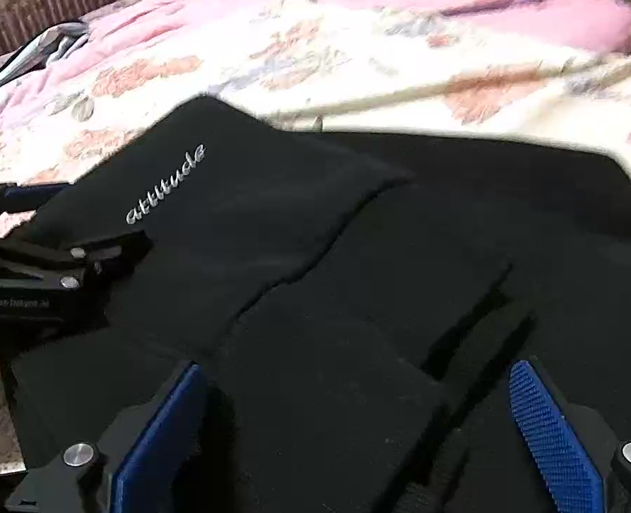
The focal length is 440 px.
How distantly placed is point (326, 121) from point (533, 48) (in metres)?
0.242

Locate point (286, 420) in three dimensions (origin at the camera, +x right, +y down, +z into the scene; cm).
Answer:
(-0.8, 4.4, 11.3)

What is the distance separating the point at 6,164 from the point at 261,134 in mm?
384

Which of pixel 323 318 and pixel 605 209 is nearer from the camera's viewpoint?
pixel 323 318

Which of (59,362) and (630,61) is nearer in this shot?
(59,362)

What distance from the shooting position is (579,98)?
0.284 metres

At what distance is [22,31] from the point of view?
2650 millimetres

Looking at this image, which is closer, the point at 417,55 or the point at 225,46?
the point at 417,55

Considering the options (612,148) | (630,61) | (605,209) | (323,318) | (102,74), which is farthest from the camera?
(102,74)

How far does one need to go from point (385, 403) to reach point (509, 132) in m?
0.221

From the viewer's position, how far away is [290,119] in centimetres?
33.8

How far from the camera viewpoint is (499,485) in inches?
3.72

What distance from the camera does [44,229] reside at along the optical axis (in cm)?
22.7

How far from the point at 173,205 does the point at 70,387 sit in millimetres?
117

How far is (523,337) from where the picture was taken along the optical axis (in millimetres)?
131

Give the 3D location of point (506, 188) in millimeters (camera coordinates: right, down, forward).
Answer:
(87, -31, 185)

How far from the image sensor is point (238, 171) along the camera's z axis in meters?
0.226

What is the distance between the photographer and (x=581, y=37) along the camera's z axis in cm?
75.8

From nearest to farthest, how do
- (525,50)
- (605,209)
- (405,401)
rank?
(405,401) < (605,209) < (525,50)

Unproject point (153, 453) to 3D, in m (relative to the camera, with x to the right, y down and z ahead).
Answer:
(-0.034, 0.040, 0.078)

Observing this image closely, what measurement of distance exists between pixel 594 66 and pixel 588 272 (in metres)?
0.285

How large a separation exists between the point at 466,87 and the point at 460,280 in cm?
24.4

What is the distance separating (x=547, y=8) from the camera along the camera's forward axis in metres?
0.883
